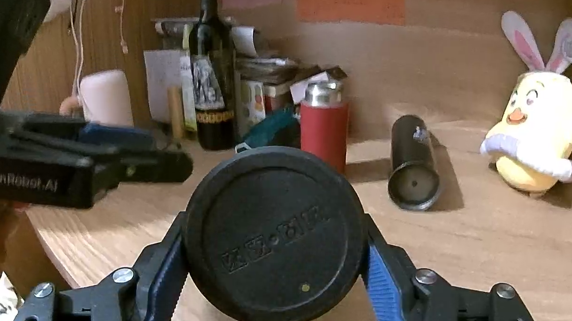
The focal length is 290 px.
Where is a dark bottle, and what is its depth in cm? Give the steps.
Pixel: (211, 45)
Opposite edges: (191, 62), (234, 59)
Size in pixels = √((234 − 191)² + (62 − 59)²) = 43 px
True size ≈ 7.0 cm
Distance = focal length × true size / size in pixels = 290 × 7.0 / 43 = 47.2 cm
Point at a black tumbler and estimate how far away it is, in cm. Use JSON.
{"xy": [414, 181], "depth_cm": 30.2}
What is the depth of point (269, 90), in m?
0.495
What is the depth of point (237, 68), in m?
0.491
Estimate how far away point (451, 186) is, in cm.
35.0
